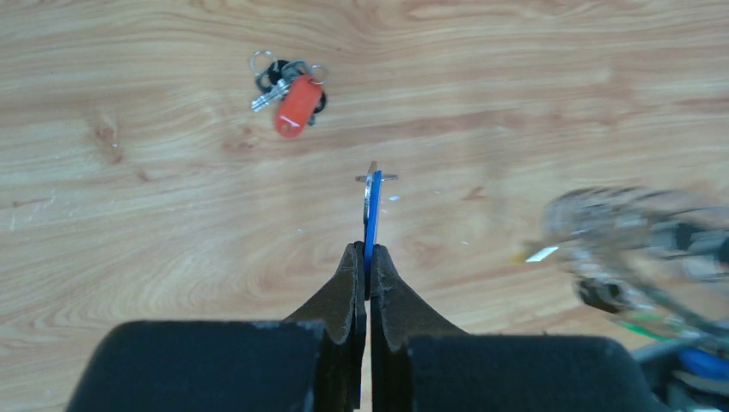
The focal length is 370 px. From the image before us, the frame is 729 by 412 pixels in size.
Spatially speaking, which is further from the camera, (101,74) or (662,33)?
(662,33)

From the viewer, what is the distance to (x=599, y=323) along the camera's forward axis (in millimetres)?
383

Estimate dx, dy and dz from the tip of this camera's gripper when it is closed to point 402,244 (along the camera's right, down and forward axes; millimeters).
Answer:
(28, 12, 166)

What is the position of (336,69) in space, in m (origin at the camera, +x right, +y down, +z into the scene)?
(-0.027, -0.108, 0.287)

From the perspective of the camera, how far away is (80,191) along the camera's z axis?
0.816ft

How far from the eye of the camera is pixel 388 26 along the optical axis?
0.966ft

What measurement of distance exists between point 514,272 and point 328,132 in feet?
0.703

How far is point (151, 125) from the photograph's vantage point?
0.842 ft

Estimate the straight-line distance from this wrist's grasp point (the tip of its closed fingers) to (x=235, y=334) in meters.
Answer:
0.117

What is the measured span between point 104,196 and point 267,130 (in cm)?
12.0

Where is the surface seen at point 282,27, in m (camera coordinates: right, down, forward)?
(-0.066, -0.135, 0.274)

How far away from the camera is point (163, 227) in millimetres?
265

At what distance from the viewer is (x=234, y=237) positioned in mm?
278

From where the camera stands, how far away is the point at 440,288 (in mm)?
329

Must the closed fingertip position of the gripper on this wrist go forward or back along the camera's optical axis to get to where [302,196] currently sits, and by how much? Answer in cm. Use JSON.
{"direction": "forward", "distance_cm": 14.0}

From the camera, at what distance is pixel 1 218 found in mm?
238

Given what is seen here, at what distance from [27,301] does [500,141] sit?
1.236ft

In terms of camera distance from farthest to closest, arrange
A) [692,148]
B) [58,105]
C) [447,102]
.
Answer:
[692,148], [447,102], [58,105]

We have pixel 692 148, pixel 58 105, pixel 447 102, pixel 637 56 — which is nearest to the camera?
pixel 58 105

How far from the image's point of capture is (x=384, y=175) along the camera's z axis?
1.001 feet

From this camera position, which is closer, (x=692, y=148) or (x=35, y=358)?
(x=35, y=358)

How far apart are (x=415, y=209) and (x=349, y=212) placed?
5.7 centimetres

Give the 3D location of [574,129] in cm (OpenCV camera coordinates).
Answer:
(19.4, -7.7, 35.2)

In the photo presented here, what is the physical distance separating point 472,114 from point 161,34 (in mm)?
245

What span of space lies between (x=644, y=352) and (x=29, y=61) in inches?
23.64

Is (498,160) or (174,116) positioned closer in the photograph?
(174,116)

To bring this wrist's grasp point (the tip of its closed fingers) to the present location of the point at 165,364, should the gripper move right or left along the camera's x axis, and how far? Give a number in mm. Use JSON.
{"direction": "left", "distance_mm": 16}
